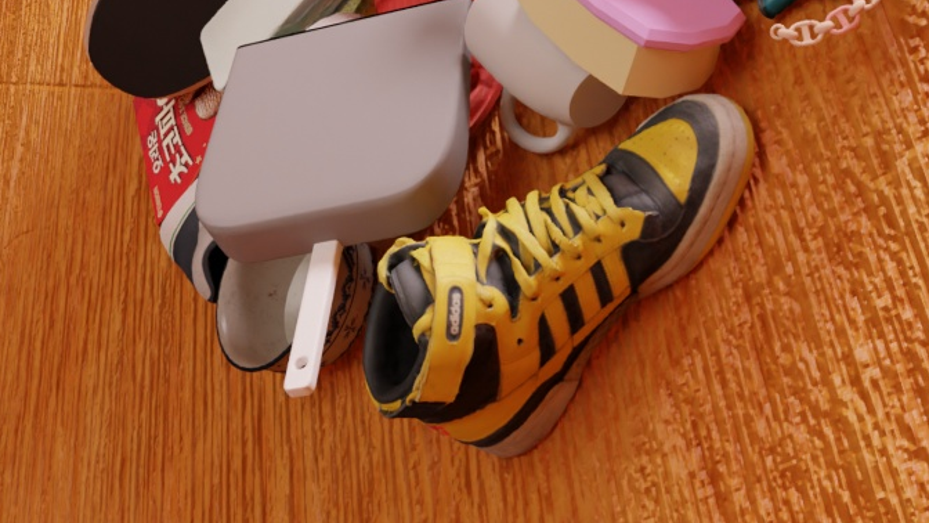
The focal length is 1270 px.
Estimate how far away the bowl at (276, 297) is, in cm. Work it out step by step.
Opposite edges: (215, 308), (368, 308)
Actual size across the view ≈ 10.0 cm
Apparent size = 368 − 215 = 153 px
Distance = focal length × actual size ÷ apparent size = 1270 × 10.0 ÷ 153 = 83.0 cm
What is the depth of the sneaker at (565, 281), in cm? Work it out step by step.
Opposite edges: (696, 94), (410, 419)
Actual size across the view ≈ 22.1 cm
Apparent size = √((696 − 410)² + (419 − 94)²) = 433 px
Distance = focal length × actual size ÷ apparent size = 1270 × 22.1 ÷ 433 = 64.8 cm
